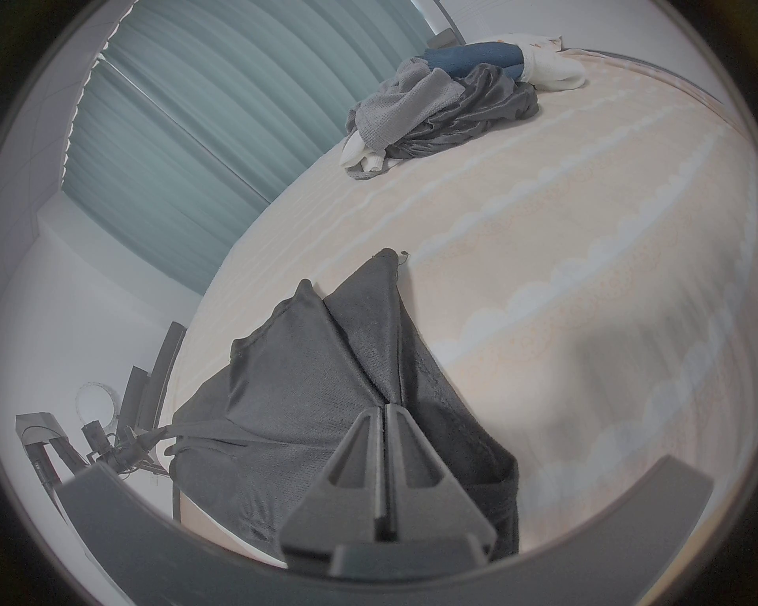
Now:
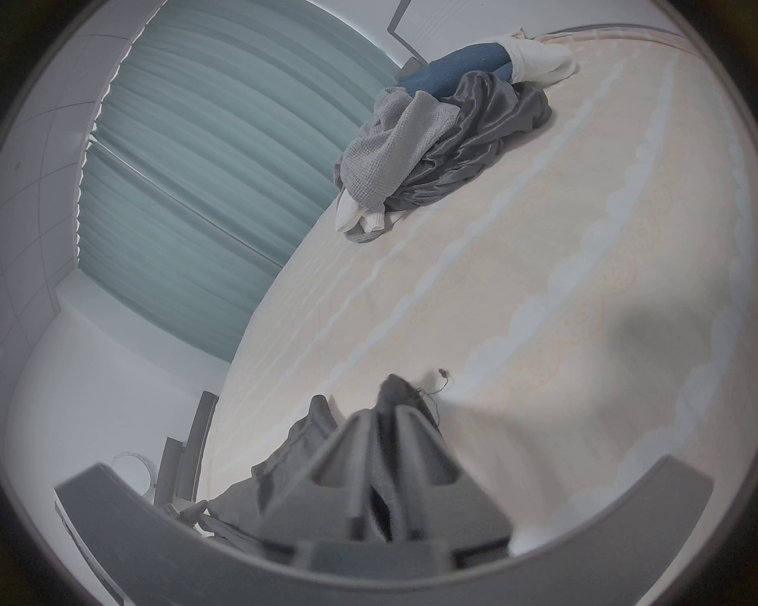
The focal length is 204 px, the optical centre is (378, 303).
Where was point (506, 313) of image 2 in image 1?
[451, 221]
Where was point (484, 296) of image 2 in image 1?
[440, 212]
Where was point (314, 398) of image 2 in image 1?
[301, 282]
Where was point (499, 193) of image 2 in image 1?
[473, 156]
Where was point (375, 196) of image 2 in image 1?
[380, 141]
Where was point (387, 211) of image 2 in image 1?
[387, 156]
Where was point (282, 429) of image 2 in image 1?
[262, 321]
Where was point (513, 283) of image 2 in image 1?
[460, 206]
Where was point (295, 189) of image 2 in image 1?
[299, 129]
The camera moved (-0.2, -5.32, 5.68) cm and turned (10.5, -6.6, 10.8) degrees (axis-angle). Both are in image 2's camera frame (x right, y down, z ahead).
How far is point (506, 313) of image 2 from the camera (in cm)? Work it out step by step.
Same point in image 1: (451, 221)
Lens distortion: too large to triangulate
Depth by eye ≈ 9.5 cm
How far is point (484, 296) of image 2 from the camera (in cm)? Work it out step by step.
Same point in image 1: (440, 212)
Lens distortion: too large to triangulate
Depth by eye ≈ 11.0 cm
